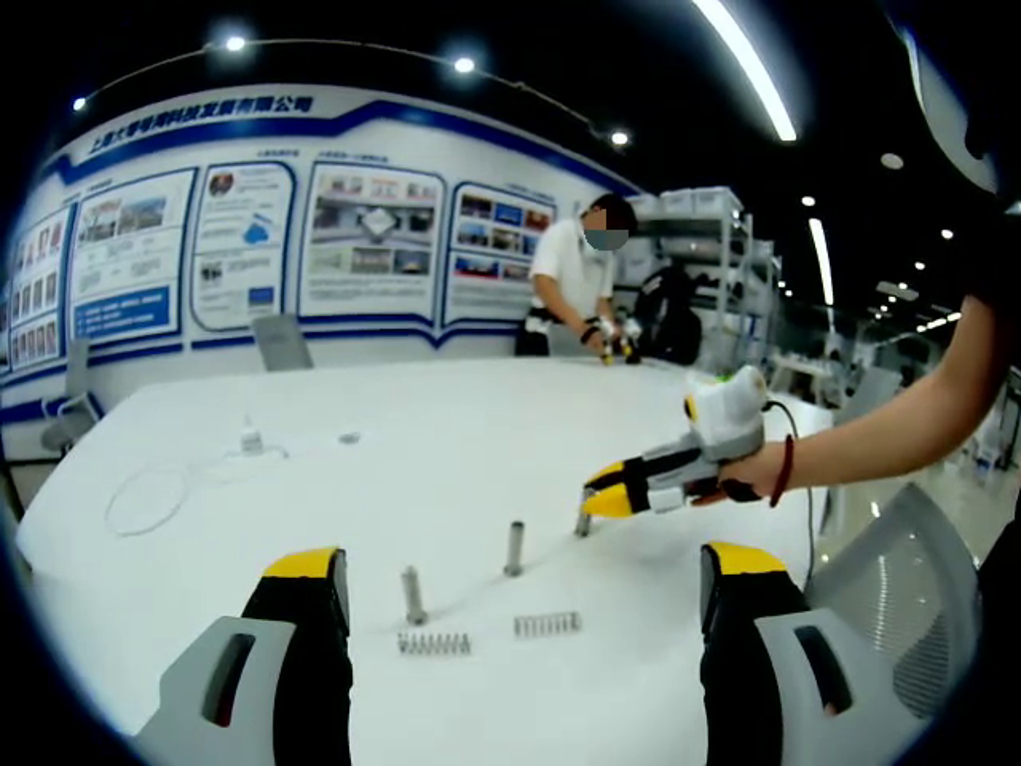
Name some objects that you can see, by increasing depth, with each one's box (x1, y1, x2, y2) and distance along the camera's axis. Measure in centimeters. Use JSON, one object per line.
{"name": "metal coil spring", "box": [397, 634, 471, 656], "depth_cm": 18.7}
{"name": "metal coil spring", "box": [514, 611, 581, 638], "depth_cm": 22.5}
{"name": "gray chair", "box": [252, 314, 313, 372], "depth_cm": 123.2}
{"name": "metal storage shelf", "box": [635, 195, 780, 367], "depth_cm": 177.8}
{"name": "white storage box", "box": [691, 187, 743, 219], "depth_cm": 193.7}
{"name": "white storage box", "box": [660, 190, 694, 219], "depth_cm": 218.3}
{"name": "black backpack", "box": [633, 265, 702, 365], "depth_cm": 230.4}
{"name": "white storage box", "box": [627, 193, 662, 220], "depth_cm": 238.3}
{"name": "white storage box", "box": [753, 239, 774, 260], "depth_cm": 256.0}
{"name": "white storage box", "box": [614, 238, 662, 287], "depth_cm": 258.6}

